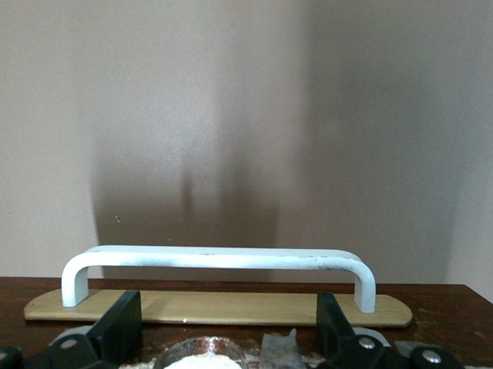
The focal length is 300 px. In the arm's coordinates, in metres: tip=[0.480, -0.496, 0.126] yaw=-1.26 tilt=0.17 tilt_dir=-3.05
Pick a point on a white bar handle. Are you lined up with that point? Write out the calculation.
White bar handle: at (219, 259)
Spot straight below the gripper: (230, 300)
Gap right in the picture ≈ -0.005 m
Gap up in the picture ≈ 0.026 m
Picture right, in the arm's axes = (cos(yaw), sin(yaw)) = (cos(-1.26), sin(-1.26)) = (0.306, -0.952)
Picture up, in the arm's axes = (-sin(yaw), cos(yaw)) = (0.952, 0.306)
Move = gap right × picture right + gap up × picture up = -0.005 × (0.306, -0.952) + 0.026 × (0.952, 0.306) = (0.023, 0.013) m
New position = tip + move = (0.480, -0.496) + (0.023, 0.013) = (0.503, -0.483) m
Distance to move = √(0.023² + 0.013²) = 0.026 m
Lined up (within 0.02 m)? 0.026 ≥ 0.02, so no
